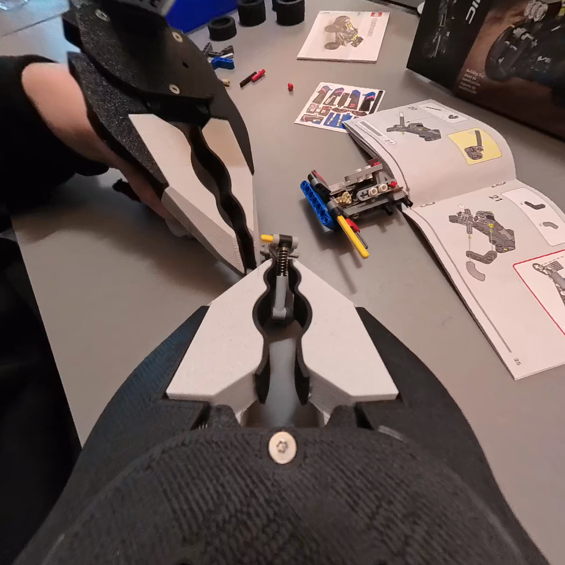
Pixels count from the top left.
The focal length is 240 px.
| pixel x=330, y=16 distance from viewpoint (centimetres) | 35.7 |
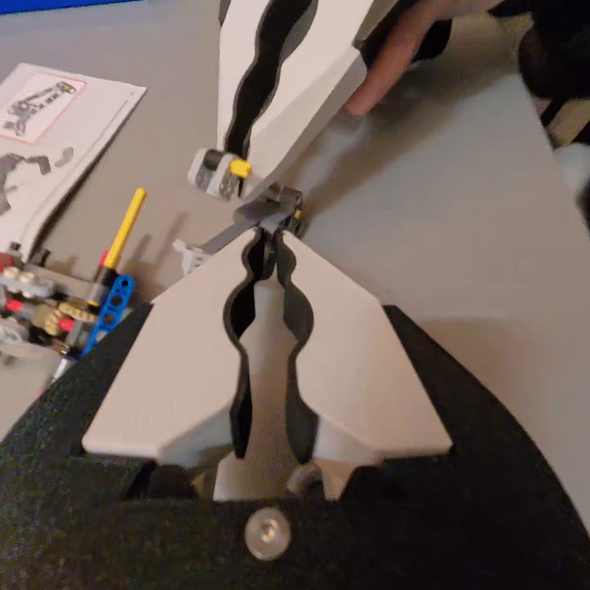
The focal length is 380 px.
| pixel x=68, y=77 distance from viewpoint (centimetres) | 23.7 |
